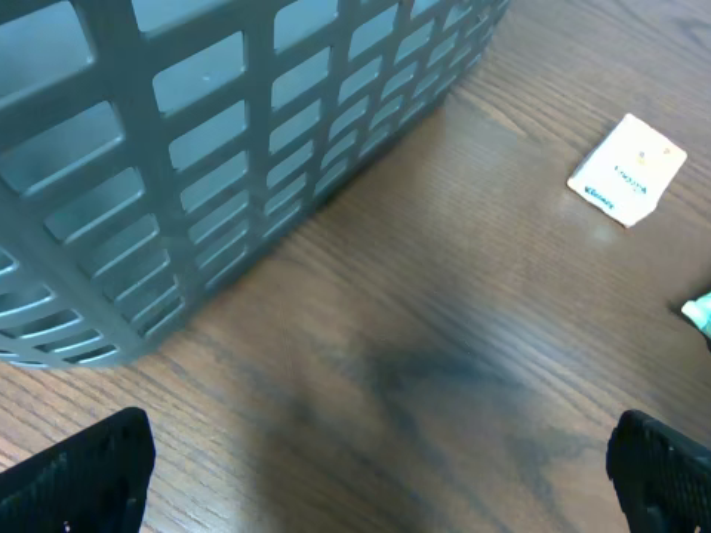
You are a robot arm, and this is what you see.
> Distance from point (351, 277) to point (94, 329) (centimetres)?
Point (94, 329) and point (351, 277) sit about 13.9 cm from each other.
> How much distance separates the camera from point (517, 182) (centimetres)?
The depth at point (517, 182) is 33.2 cm.
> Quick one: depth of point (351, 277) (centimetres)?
Point (351, 277) is at a depth of 28.2 cm.
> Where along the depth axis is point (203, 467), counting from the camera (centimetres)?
From where the picture was taken, point (203, 467) is about 22.7 cm away.
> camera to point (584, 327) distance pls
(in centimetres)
Measured from the camera, point (584, 327) is 28.6 cm away.
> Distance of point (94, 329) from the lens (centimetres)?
The z-distance from the camera to point (94, 329) is 18.1 cm.
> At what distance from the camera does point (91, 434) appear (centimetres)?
Looking through the camera, point (91, 434) is about 8.4 cm away.
